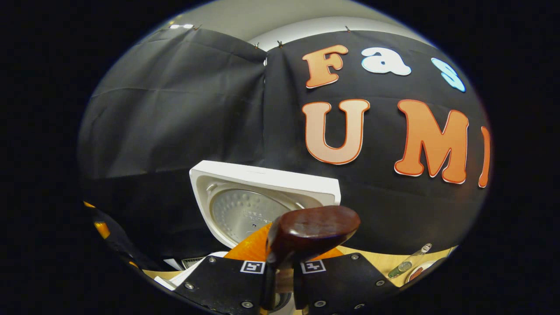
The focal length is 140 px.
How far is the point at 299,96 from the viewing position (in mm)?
713

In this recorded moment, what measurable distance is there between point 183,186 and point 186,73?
0.68 metres

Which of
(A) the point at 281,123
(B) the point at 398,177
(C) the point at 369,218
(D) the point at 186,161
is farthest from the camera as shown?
(A) the point at 281,123

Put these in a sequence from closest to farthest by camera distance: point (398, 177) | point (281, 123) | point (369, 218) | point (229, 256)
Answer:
point (229, 256) < point (398, 177) < point (369, 218) < point (281, 123)

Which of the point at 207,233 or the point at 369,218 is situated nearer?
the point at 369,218

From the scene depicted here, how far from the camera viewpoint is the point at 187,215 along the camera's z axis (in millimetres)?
595

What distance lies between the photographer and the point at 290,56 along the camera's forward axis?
71.0 centimetres

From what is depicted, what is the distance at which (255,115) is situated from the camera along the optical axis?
35.95 inches

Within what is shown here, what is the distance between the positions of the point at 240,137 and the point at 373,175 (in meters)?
0.78

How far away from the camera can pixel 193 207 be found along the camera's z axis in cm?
62.5

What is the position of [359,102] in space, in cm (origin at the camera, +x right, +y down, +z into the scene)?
(33.4, -28.1, 48.0)

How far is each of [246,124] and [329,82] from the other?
58.5 centimetres

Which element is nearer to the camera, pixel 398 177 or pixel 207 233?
pixel 398 177

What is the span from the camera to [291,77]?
74.2 cm

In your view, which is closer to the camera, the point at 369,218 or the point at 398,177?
the point at 398,177

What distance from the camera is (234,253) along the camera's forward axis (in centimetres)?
8.3

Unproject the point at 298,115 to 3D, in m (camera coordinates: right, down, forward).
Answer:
(0.097, -0.284, 0.737)

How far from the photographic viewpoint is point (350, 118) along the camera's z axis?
20.64 inches

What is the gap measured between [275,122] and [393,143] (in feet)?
2.23

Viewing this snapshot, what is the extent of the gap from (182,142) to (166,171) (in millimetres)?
185

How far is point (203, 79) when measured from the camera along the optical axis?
565 millimetres

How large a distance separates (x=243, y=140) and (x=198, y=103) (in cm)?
39.8

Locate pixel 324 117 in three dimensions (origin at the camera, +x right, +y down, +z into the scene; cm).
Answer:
(20.7, -22.8, 61.3)
